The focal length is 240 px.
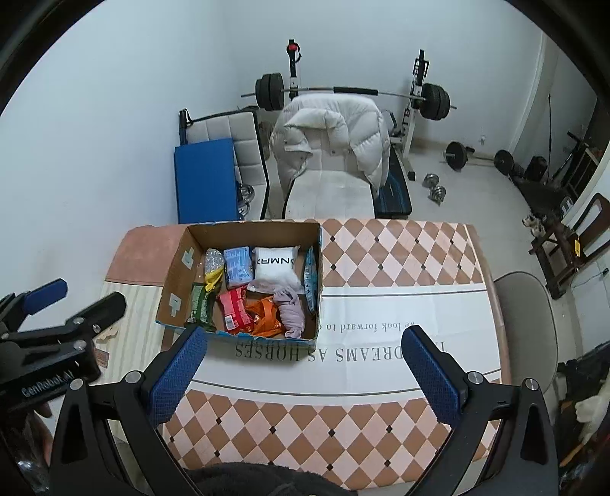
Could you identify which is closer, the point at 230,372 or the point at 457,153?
the point at 230,372

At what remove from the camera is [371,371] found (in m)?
0.430

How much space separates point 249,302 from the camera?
525mm

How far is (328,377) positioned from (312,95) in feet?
3.730

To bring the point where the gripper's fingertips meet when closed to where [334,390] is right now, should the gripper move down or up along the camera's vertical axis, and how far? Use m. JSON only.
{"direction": "down", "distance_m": 0.227}

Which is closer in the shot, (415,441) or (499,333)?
(415,441)

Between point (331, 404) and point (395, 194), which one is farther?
point (395, 194)

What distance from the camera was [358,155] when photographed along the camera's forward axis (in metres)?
1.051

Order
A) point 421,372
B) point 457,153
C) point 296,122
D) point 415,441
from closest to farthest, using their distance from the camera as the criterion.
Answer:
point 421,372 → point 415,441 → point 296,122 → point 457,153

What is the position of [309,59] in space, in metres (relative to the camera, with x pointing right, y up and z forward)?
(0.040, 1.643, 1.409)

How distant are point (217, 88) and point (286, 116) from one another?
70.4cm

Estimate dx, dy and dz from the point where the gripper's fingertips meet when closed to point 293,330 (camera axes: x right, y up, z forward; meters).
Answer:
(-0.023, -0.102, 0.309)

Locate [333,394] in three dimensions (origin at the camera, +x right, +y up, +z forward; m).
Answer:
(0.058, -0.270, 0.412)

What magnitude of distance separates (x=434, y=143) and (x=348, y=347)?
2435 mm

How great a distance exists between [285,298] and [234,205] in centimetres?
68.7

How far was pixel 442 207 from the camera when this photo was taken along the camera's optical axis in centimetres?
158.7

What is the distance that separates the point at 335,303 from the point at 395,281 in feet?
0.516

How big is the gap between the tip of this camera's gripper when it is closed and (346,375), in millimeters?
372

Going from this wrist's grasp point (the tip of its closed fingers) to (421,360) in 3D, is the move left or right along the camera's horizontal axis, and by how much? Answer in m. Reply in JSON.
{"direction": "right", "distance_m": 0.052}

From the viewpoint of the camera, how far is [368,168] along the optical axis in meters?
1.078

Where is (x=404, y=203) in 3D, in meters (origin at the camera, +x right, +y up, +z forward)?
(0.685, 0.381, 1.478)

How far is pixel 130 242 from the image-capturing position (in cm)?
64.8

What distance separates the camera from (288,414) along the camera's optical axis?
1.292 ft

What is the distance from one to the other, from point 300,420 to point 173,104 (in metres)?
1.292

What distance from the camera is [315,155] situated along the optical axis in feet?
3.705

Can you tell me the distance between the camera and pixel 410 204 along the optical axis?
1.477m

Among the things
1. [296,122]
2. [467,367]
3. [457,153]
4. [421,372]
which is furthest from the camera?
[457,153]
